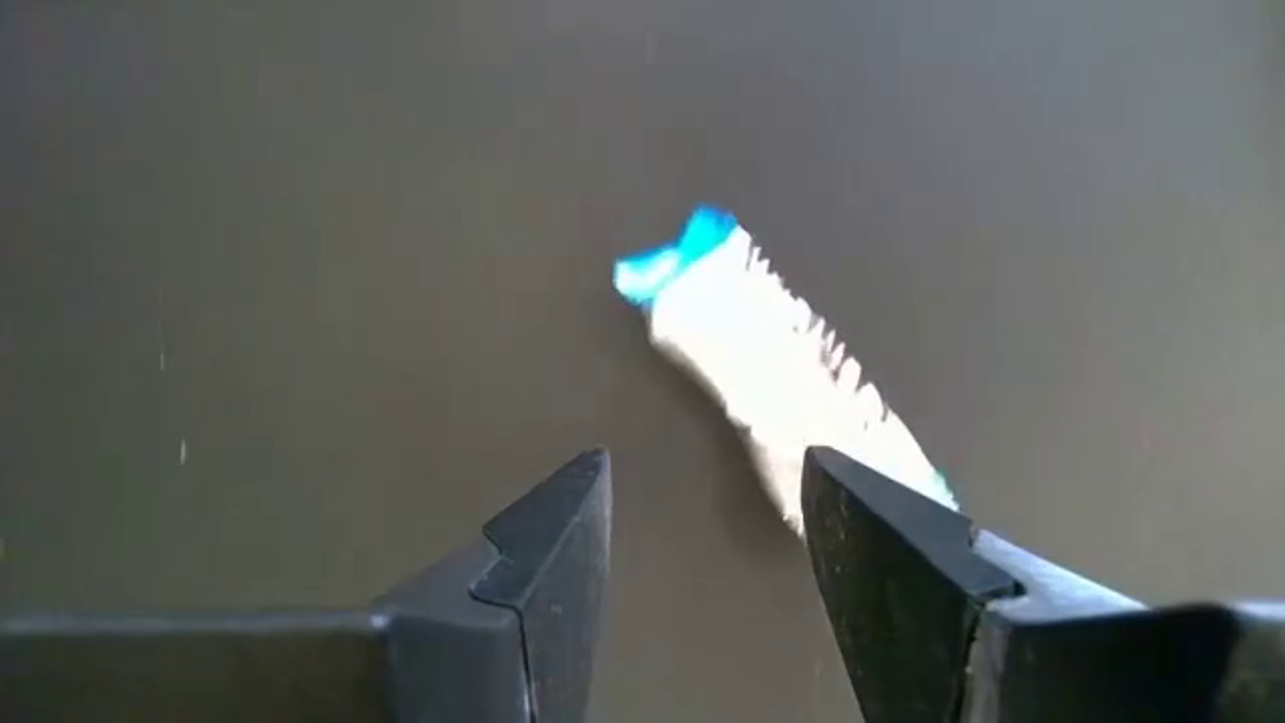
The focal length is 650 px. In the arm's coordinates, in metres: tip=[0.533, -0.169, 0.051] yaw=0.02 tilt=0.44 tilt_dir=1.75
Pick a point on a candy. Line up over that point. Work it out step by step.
Candy: pixel (774, 362)
Spot straight below the gripper: (714, 453)
Gap right in the picture ≈ 0.013 m
Gap up in the picture ≈ 0.021 m
Picture right, in the arm's axes = (cos(yaw), sin(yaw)) = (cos(0.02), sin(0.02)) = (1.000, 0.020)
Picture up, in the arm's axes = (-sin(yaw), cos(yaw)) = (-0.020, 1.000)
Move = gap right * picture right + gap up * picture up = 0.013 * (1.000, 0.020) + 0.021 * (-0.020, 1.000) = (0.013, 0.021) m
Goal = tip + move = (0.533, -0.169) + (0.013, 0.021) = (0.546, -0.148) m
Distance to move = sqrt(0.013^2 + 0.021^2) = 0.025 m
Lined up already (within 0.02 m)? 0.025 >= 0.02, so no
